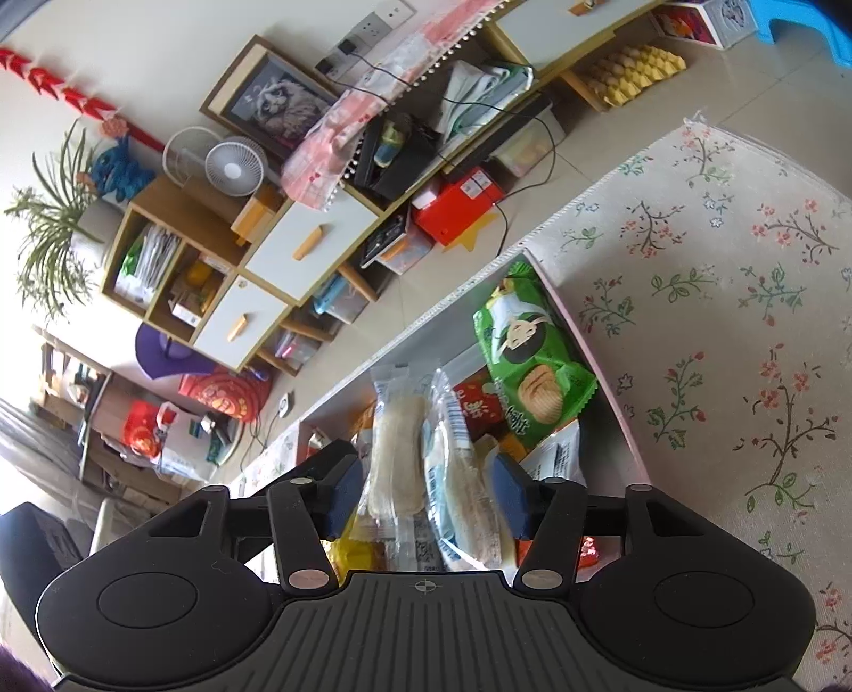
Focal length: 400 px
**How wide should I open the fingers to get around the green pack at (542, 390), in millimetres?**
roughly 46 millimetres

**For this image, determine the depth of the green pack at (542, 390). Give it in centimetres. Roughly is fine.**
roughly 20 centimetres

